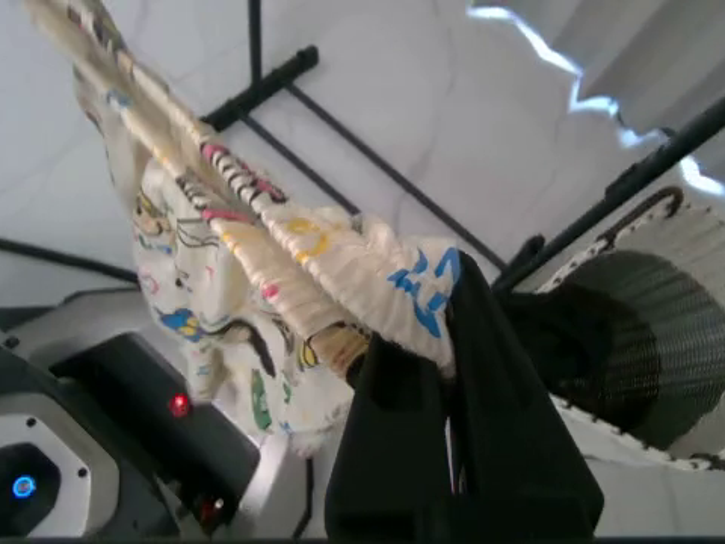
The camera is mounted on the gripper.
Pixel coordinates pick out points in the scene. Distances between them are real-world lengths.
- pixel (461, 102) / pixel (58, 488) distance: 118.7 cm
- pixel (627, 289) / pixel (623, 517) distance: 48.3 cm
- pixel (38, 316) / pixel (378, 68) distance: 95.6 cm
